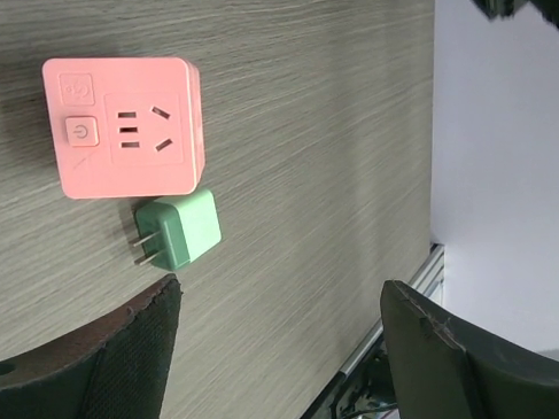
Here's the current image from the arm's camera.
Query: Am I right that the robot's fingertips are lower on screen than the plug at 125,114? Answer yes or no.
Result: yes
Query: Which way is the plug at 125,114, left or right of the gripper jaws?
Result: left
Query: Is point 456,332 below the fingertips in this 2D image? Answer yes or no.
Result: yes
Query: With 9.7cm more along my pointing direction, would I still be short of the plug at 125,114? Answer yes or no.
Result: no
